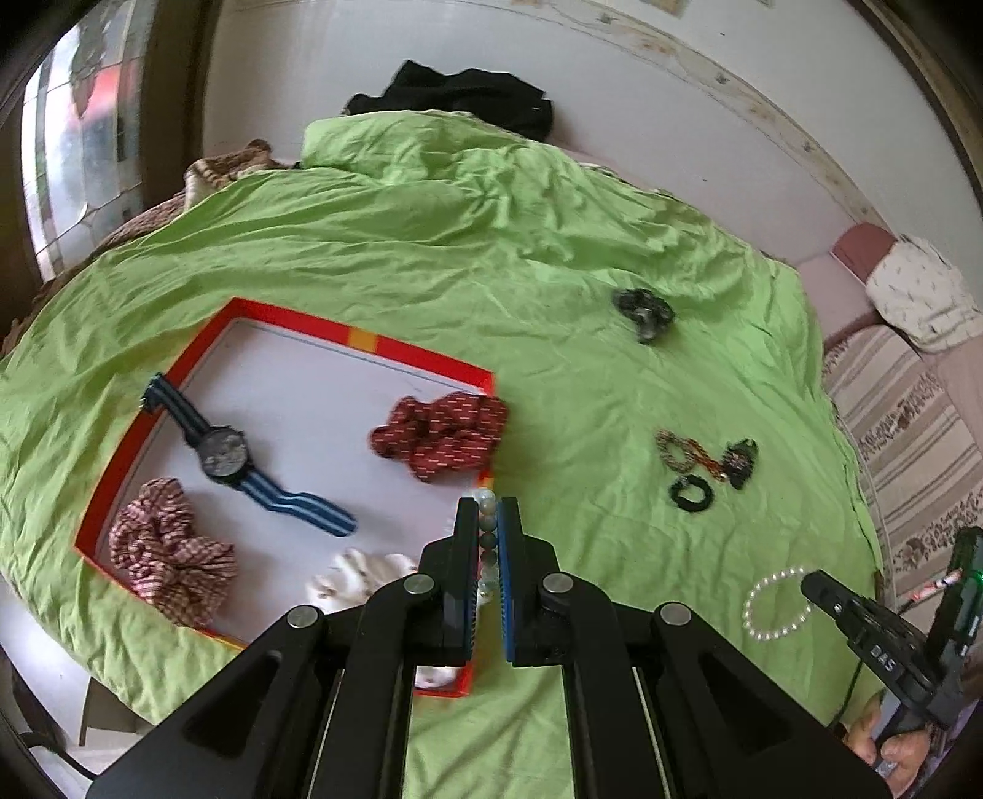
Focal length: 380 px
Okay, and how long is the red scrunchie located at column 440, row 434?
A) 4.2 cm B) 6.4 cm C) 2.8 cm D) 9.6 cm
D)
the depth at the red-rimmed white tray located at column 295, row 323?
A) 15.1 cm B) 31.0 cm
B)
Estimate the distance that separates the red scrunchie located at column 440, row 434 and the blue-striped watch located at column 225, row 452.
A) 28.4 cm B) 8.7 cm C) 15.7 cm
C)
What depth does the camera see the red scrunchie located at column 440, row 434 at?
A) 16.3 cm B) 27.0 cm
B)
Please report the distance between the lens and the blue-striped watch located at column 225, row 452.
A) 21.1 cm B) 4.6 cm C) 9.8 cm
A)
